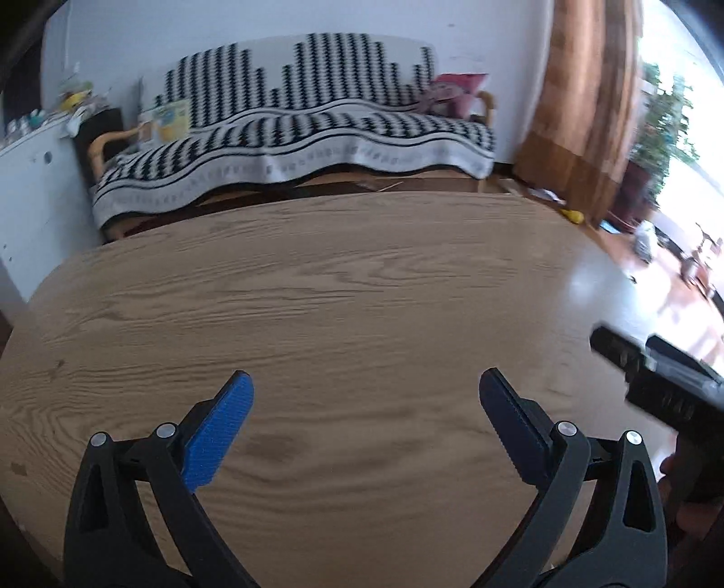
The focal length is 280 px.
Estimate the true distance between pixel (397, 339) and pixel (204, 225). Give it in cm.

Around 34.1 centimeters

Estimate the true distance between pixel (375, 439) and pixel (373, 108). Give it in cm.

Around 142.5 centimeters

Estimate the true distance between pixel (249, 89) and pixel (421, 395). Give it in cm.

Around 142.4 centimeters

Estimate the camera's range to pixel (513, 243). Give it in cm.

Around 36.0 centimeters

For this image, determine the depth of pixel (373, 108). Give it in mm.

Around 1164 millimeters

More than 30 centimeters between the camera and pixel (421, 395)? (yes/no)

No

